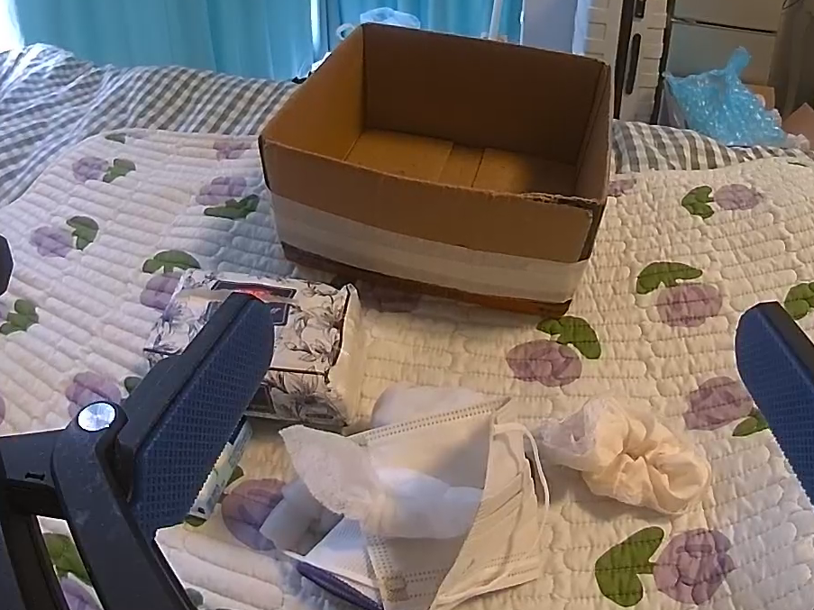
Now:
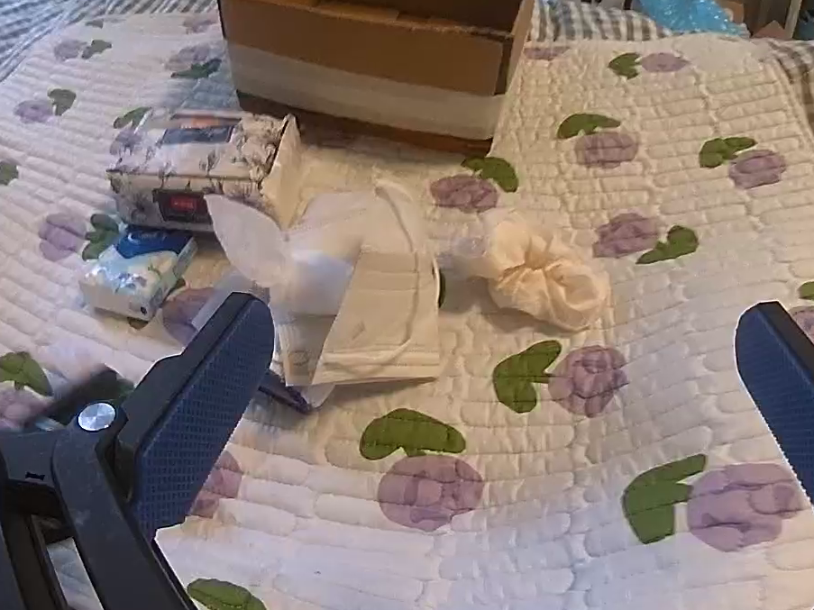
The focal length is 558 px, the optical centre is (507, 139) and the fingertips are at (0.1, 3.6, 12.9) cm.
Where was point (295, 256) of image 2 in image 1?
[383, 479]
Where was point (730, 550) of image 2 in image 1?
out of view
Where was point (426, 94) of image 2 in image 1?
[503, 262]
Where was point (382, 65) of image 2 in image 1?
[455, 233]
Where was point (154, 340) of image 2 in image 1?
[214, 540]
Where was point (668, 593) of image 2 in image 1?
out of view
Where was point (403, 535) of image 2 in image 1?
out of view
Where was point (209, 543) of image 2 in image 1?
out of view
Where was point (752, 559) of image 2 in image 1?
out of view
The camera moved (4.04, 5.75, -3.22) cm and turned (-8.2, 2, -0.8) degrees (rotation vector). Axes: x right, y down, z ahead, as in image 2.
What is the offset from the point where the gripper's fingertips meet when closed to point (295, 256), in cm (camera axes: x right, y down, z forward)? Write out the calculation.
Same point in image 1: (383, 479)
Lens distortion: too large to triangulate
Estimated depth ≈ 25.0 cm
Right of the camera ≈ -10.2 cm
Down from the camera ≈ 5.6 cm
From the fingertips = (right, down, depth) - fingertips = (-10.2, 5.6, 25.0) - (0.1, 3.6, 12.9) = (-10.3, 2.0, 12.1) cm
Would closing now pinch that exact spot? no
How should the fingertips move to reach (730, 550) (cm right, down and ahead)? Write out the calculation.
Same point in image 1: out of view, so can't triangulate
Estimated depth ≈ 14.3 cm
Right of the camera ≈ 7.8 cm
Down from the camera ≈ 14.4 cm
From the fingertips = (right, down, depth) - fingertips = (7.8, 14.4, 14.3) - (0.1, 3.6, 12.9) = (7.7, 10.8, 1.4) cm
Would closing now pinch that exact spot? no
